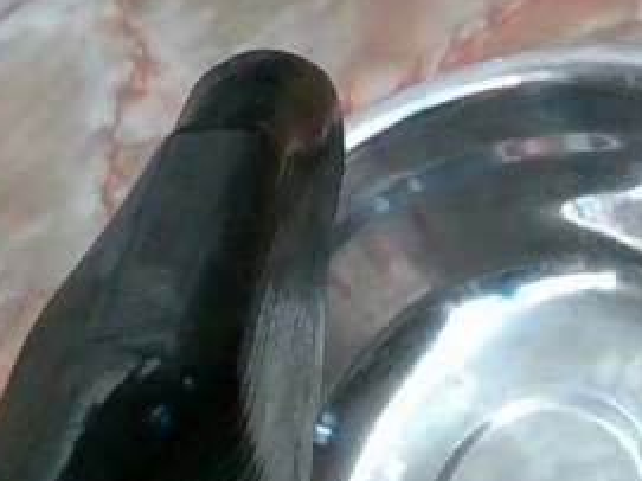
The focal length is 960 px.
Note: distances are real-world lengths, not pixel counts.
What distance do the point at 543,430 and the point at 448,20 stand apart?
0.165m

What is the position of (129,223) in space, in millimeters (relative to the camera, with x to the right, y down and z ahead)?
(-14, -1, 72)

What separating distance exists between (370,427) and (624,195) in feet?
0.235

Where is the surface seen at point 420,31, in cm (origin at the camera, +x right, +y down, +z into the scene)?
(3.3, -7.0, 31.6)

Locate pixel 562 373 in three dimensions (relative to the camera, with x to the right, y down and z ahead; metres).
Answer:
(0.047, 0.026, 0.188)

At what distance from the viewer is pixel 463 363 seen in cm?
20.1

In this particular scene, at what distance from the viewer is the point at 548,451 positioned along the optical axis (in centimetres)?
18.4

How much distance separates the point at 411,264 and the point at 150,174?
0.132 m

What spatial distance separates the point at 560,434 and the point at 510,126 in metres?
0.060

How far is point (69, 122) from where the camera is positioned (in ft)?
1.400

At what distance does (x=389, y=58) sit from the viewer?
0.315 meters

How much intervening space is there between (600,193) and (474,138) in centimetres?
2.7

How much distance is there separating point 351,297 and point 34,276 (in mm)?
180

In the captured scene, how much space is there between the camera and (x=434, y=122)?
0.191 metres

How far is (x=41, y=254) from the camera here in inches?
14.26

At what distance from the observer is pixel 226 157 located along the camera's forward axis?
7.6cm

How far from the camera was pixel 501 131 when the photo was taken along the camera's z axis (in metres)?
0.187

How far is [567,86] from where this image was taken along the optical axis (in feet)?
0.569
